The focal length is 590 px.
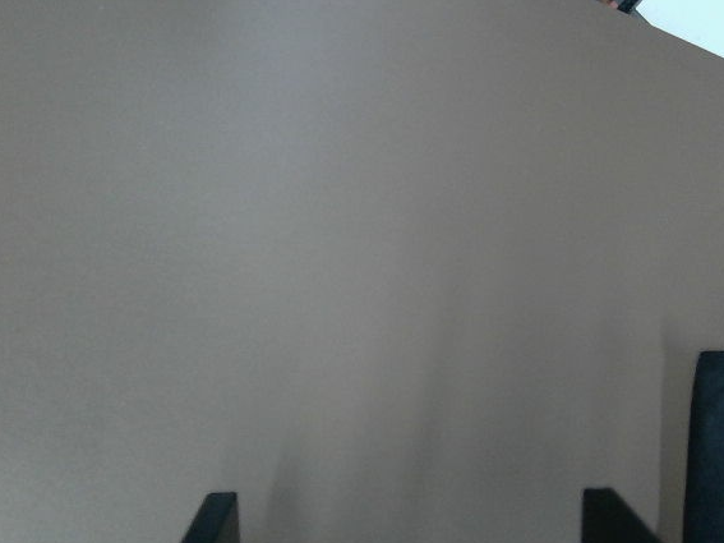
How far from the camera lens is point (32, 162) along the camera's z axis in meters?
0.217

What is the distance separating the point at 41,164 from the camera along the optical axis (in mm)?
218

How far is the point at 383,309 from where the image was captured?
0.231 meters

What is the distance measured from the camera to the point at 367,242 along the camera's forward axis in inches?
9.55

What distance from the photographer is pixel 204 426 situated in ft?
0.630

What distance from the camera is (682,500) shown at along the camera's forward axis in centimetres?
23.0

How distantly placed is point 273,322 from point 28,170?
0.104m

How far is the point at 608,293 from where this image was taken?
26.6 cm

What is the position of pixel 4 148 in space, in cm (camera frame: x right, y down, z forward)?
(-13.0, -4.5, 21.7)

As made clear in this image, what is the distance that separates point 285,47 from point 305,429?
0.170 metres

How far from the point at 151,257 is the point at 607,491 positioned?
164 millimetres

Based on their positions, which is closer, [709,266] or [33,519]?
[33,519]

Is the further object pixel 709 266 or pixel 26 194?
pixel 709 266

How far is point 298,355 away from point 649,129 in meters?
0.228

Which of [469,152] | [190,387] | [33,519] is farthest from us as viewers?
[469,152]

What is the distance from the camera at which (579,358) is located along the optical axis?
0.246 m

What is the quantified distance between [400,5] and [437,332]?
0.555 feet

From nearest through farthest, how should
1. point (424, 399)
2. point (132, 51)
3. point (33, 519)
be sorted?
point (33, 519)
point (424, 399)
point (132, 51)

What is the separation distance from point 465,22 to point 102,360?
0.236 meters

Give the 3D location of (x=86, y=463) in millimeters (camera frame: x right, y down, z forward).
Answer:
(-83, 58, 178)

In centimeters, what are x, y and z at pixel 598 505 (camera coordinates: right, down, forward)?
(5.3, 5.3, 13.2)

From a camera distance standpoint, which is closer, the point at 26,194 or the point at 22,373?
the point at 22,373

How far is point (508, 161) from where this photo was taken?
281 millimetres
